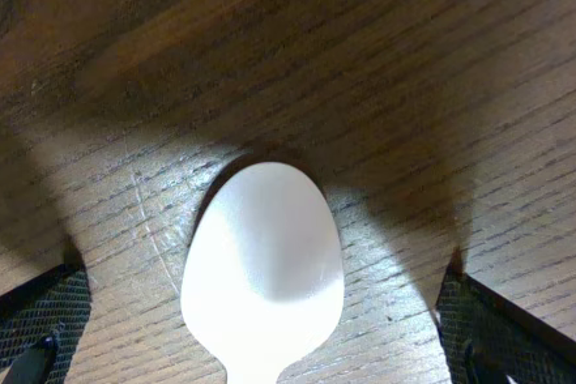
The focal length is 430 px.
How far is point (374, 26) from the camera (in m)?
0.070
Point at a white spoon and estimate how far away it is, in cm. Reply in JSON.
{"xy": [261, 298], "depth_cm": 8.9}
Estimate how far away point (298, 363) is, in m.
0.107
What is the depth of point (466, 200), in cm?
8.5
